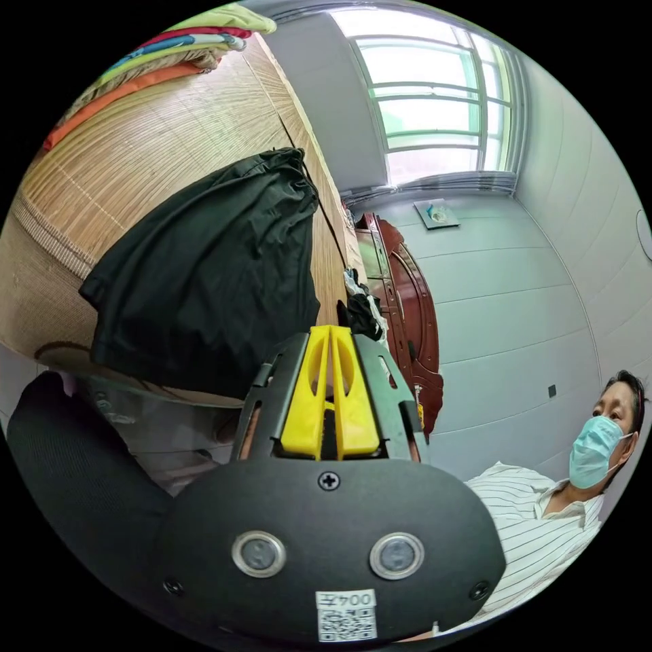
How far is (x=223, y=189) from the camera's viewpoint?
335 mm

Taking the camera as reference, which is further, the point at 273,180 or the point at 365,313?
the point at 365,313

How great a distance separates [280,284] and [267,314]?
13.2 cm

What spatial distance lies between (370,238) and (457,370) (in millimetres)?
2643

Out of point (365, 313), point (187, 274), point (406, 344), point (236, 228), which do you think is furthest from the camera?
point (406, 344)

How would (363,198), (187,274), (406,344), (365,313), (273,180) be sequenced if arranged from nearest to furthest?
1. (187,274)
2. (273,180)
3. (365,313)
4. (406,344)
5. (363,198)

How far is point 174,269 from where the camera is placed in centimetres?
23.4

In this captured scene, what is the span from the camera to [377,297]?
2.640 metres

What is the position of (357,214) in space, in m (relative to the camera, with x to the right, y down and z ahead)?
(0.664, -2.723, 3.896)

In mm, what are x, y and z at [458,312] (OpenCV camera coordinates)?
(2067, -345, 2648)

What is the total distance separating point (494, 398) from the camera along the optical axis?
81.34 inches

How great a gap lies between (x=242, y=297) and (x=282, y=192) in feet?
1.551

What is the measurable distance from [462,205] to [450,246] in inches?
62.71

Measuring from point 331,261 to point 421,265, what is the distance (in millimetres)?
2527

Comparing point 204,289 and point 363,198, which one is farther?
point 363,198

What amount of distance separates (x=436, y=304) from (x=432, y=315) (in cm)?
29.8

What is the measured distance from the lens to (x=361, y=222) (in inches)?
140.57

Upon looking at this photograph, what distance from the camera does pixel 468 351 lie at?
94.90 inches

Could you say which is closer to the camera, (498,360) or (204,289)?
(204,289)

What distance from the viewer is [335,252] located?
1.576m

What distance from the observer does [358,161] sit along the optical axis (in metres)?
2.916

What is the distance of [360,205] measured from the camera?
151.70 inches

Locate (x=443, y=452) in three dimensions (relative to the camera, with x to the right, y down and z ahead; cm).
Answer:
(158.4, 163.4, 205.2)
